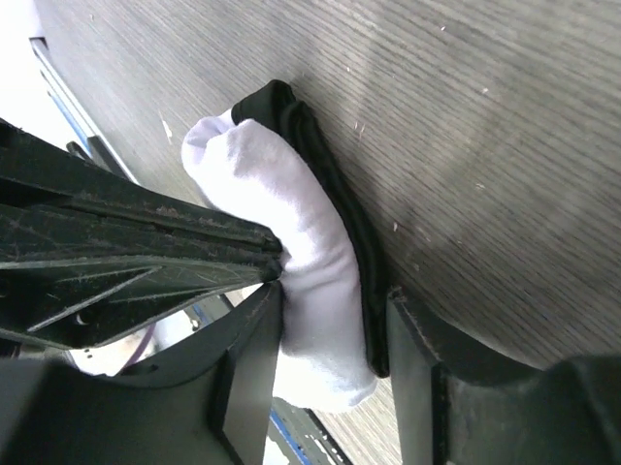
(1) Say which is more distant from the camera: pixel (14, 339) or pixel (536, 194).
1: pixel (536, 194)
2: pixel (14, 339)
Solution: 2
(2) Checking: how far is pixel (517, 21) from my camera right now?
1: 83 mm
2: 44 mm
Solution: 1
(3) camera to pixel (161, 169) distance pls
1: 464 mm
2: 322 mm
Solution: 2
